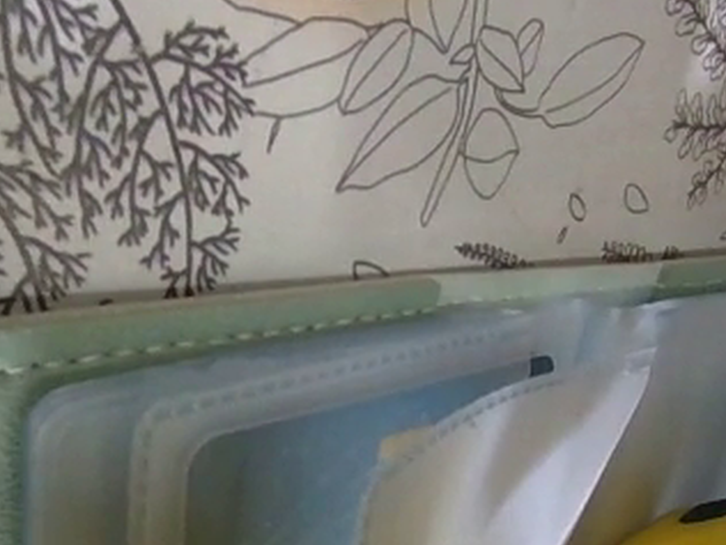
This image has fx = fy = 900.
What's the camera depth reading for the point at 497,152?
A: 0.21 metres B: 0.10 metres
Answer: B
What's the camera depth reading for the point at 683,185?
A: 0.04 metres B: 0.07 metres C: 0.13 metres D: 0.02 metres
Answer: C
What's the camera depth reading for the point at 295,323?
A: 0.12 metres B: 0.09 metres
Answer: B
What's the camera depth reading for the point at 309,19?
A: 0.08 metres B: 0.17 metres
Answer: A
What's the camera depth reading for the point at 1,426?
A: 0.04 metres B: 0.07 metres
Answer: B
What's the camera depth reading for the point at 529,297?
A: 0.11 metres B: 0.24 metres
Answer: A
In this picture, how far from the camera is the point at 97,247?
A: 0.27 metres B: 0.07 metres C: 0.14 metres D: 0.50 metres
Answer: B
